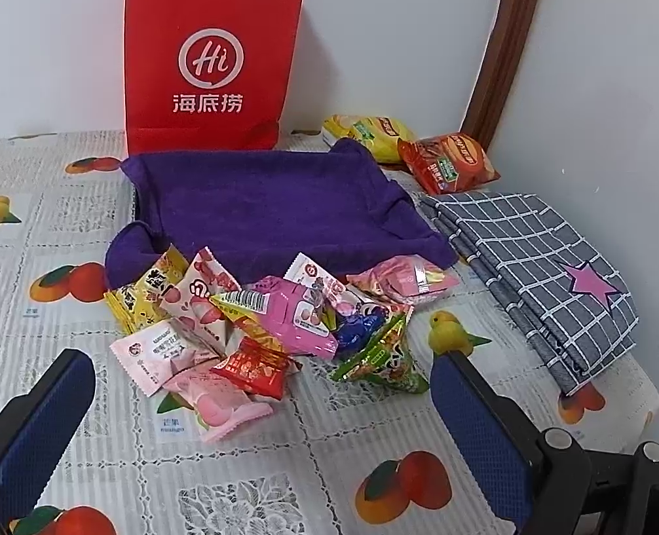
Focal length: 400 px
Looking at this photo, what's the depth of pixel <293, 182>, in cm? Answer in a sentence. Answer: Pixel <293, 182> is at a depth of 54.9 cm.
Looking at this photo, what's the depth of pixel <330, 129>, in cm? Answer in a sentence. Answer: Pixel <330, 129> is at a depth of 65.8 cm.
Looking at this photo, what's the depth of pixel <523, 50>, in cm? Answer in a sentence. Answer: Pixel <523, 50> is at a depth of 68.4 cm.
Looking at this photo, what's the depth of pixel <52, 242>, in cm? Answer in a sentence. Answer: Pixel <52, 242> is at a depth of 36.0 cm.
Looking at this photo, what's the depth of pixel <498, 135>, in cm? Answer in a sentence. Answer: Pixel <498, 135> is at a depth of 81.2 cm.
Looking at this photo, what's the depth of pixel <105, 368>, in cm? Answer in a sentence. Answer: Pixel <105, 368> is at a depth of 28.1 cm.
